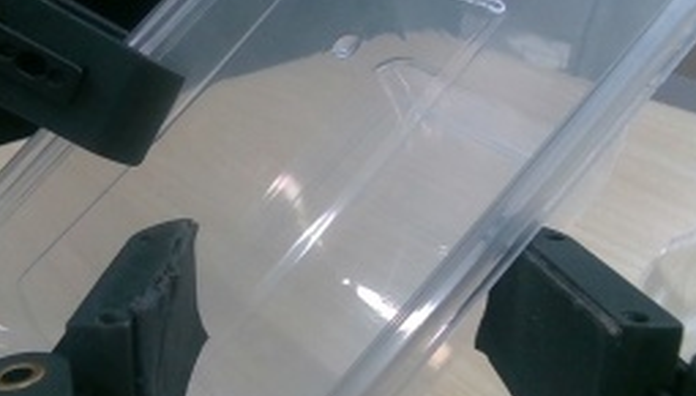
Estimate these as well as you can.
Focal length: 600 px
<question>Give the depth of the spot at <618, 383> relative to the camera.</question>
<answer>7.0 centimetres</answer>
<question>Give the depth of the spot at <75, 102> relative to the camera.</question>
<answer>11.9 centimetres</answer>
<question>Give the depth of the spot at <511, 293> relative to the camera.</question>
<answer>9.1 centimetres</answer>
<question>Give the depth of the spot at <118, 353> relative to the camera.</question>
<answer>6.5 centimetres</answer>
